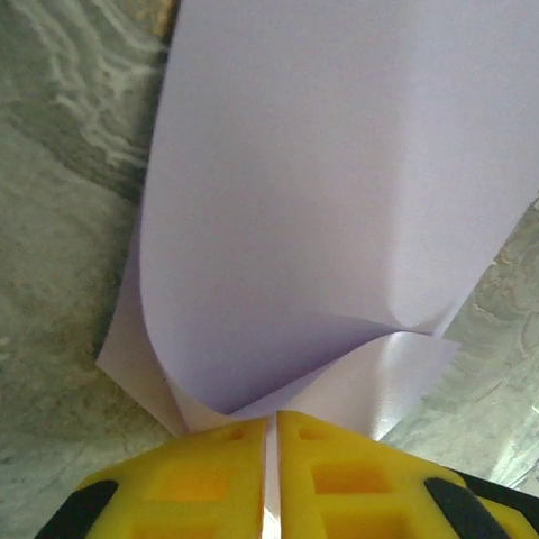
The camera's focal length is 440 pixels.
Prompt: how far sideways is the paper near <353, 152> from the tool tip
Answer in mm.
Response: It comes to 13 mm to the right.

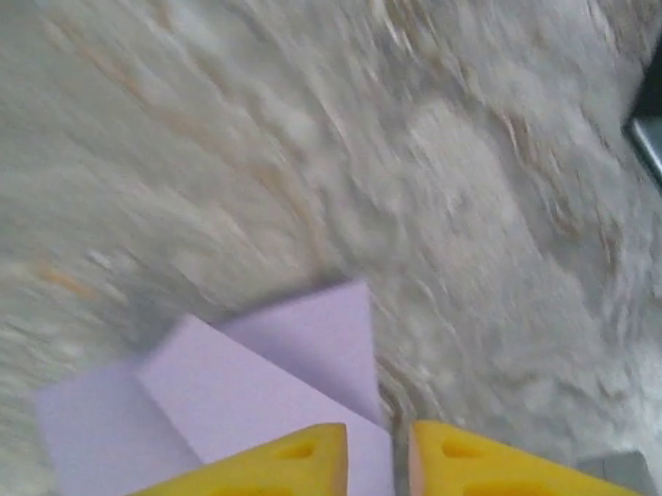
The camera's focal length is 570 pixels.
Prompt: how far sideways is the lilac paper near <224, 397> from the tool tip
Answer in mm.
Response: It comes to 42 mm to the left.

